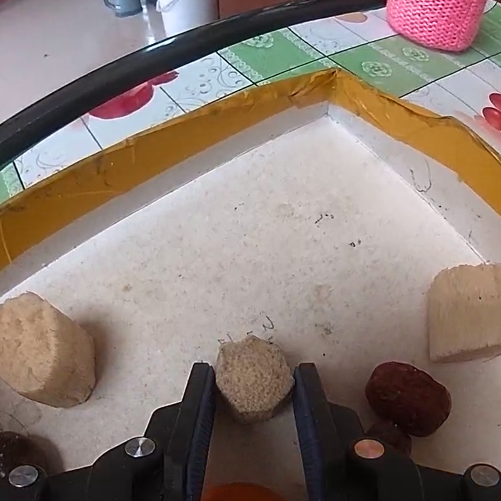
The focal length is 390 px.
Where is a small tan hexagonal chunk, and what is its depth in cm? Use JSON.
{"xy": [254, 380], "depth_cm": 11.1}
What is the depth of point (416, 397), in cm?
10.8
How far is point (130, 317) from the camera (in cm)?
13.8
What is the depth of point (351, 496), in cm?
6.8
